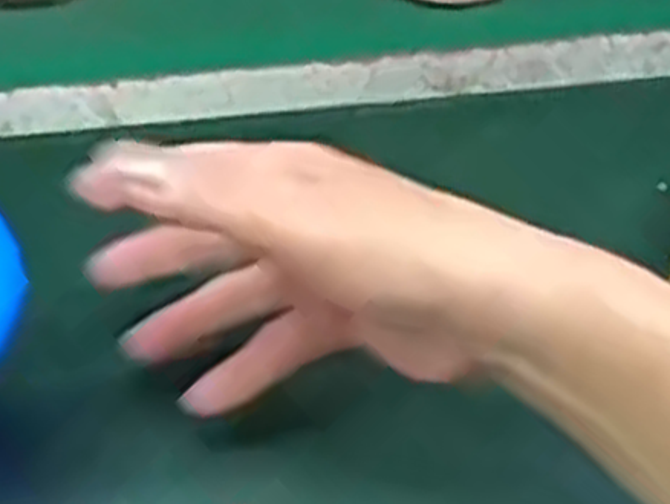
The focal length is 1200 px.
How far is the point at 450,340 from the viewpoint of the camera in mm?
342

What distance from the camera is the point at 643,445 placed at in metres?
0.346

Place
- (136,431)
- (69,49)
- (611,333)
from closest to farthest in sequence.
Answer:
1. (611,333)
2. (136,431)
3. (69,49)

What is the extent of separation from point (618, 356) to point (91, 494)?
18.4cm

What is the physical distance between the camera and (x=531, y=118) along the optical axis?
50.6 cm

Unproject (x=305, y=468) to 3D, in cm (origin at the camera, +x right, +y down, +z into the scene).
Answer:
(-1.0, 7.5, 41.4)

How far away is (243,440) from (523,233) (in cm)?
13.3

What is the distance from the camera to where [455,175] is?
0.509m

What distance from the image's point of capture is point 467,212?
336mm

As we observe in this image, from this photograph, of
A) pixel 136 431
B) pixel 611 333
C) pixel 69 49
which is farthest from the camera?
pixel 69 49

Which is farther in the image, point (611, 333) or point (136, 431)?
point (136, 431)

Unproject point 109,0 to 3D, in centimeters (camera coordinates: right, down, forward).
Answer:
(-11.2, -12.4, 58.7)

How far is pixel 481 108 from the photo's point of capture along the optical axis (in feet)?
1.666

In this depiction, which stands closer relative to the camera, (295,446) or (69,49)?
(295,446)

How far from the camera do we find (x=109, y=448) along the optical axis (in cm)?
41.4

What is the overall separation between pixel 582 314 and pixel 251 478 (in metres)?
0.138

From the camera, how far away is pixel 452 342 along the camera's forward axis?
34.2cm

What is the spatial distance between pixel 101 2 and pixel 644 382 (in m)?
0.356

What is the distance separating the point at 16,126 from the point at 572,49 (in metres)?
0.253

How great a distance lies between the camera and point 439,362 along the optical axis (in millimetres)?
352

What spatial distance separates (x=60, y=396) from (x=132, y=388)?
0.026 metres

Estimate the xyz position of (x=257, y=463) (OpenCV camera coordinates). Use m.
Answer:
(-0.027, 0.073, 0.412)
